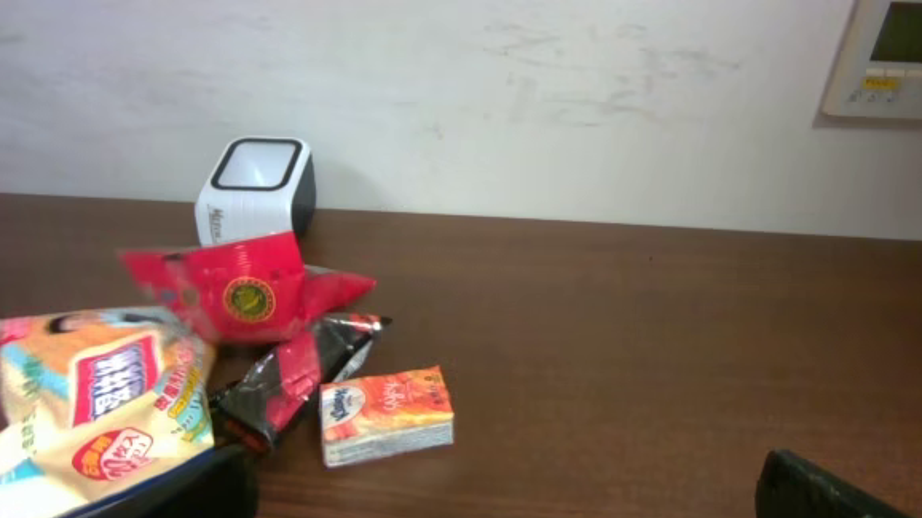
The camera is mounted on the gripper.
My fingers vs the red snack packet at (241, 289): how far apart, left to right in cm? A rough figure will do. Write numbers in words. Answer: left: sixteen centimetres
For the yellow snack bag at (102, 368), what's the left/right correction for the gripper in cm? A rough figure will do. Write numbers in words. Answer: left: twenty-two centimetres
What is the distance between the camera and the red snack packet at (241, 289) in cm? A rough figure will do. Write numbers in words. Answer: thirty-one centimetres
